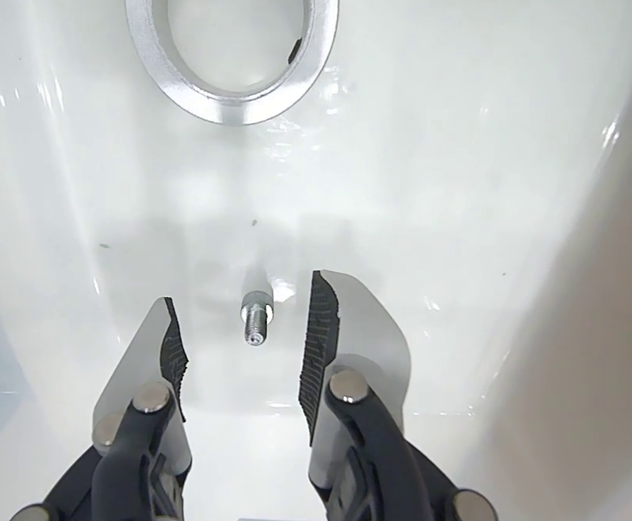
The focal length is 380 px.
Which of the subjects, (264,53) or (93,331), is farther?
(93,331)

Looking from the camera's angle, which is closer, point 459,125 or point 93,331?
point 459,125

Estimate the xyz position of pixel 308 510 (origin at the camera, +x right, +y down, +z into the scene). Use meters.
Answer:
(-0.006, 0.161, 0.223)

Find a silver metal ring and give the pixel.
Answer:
(230,6)

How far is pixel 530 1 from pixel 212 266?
0.398 feet

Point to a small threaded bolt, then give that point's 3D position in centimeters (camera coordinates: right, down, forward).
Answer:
(256, 320), at (-2.3, 2.2, 13.4)

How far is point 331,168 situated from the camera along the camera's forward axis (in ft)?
0.40

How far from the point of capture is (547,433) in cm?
14.4

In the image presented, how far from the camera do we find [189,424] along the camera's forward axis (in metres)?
0.17

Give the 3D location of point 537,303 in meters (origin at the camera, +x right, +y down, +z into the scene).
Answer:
(0.085, 0.017, 0.151)

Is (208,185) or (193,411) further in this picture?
(193,411)

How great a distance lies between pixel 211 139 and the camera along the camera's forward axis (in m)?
0.11

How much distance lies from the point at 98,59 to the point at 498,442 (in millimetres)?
212

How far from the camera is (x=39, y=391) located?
15.7 centimetres

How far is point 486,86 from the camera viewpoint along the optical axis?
116 millimetres

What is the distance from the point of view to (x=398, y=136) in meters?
0.12

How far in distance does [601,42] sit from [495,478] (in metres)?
0.17

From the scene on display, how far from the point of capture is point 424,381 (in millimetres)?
171

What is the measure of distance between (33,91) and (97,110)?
18 mm

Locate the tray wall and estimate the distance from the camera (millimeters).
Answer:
(612, 259), 124 millimeters
